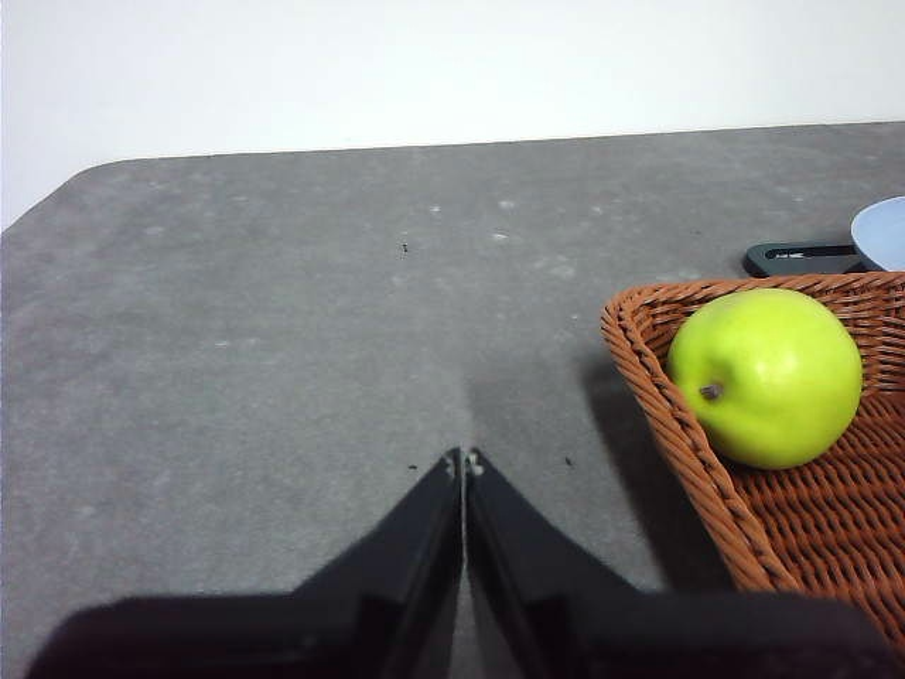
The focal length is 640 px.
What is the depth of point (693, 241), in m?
0.51
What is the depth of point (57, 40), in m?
0.64
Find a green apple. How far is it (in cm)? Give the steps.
Location: (764, 376)
Edges: (717, 297), (825, 451)
Apparent size = sqrt((825 - 717)**2 + (451 - 297)**2) = 188 px
Physical size ~ 7.2 cm
Distance = focal length * physical size / apparent size = 640 * 7.2 / 188 = 24.5 cm
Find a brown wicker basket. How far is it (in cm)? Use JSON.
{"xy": [806, 525], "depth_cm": 25.2}
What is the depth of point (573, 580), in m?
0.08
